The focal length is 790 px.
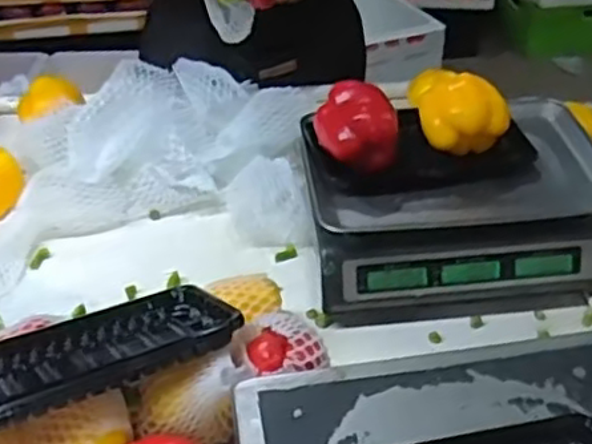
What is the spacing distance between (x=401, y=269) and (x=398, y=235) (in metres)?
0.037

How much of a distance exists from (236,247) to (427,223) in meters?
0.248

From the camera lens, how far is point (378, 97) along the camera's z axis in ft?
2.788

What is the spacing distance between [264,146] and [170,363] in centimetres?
42.3

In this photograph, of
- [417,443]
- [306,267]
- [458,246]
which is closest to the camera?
[417,443]

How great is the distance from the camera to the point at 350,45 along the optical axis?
3.969 feet

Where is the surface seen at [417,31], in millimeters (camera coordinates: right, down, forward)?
(314, -496, 2029)

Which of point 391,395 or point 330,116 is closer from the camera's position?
point 391,395

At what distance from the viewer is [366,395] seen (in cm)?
63.2

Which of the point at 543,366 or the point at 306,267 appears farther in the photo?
the point at 306,267

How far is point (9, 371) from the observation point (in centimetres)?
68.9

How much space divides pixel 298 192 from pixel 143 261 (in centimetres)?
19.6

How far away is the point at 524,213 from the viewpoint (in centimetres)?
80.3

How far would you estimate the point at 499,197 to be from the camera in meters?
0.828

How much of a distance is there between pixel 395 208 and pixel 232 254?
212 mm

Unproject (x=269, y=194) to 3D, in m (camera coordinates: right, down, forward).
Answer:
(-0.030, -0.032, 0.919)

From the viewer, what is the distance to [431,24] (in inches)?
80.00

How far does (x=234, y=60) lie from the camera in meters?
1.142

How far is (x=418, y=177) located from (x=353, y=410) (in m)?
0.355

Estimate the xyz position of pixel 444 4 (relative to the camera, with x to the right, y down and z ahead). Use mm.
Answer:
(524, -766, 2741)

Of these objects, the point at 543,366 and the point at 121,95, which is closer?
the point at 543,366

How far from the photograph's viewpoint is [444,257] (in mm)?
809

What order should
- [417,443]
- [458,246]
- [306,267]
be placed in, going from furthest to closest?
1. [306,267]
2. [458,246]
3. [417,443]
